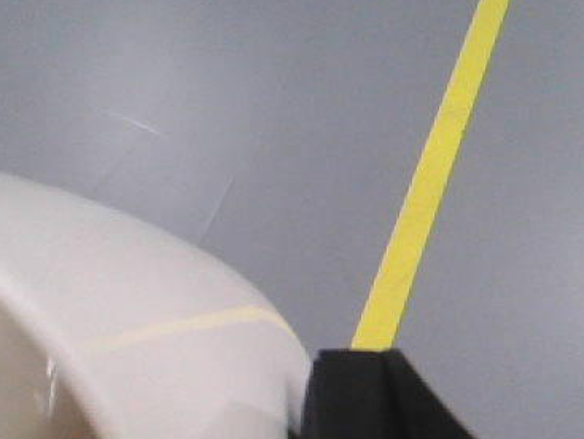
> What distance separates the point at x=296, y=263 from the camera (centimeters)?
Approximately 125 cm.
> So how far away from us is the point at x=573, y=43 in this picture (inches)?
It's about 58 in away.
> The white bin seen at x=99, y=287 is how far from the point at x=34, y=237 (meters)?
That's roughly 0.01 m.
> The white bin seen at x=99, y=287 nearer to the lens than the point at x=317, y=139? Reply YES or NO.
YES
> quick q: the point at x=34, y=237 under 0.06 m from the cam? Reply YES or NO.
NO
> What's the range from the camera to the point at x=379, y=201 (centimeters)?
About 130 cm.
